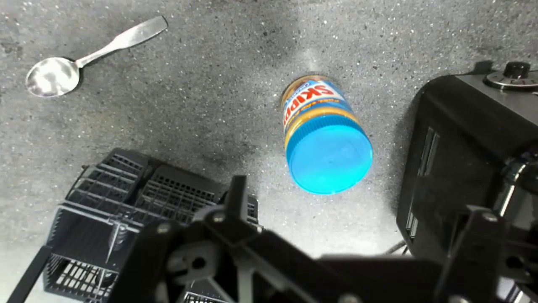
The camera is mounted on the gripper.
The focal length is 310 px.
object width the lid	68 mm
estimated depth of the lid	254 mm
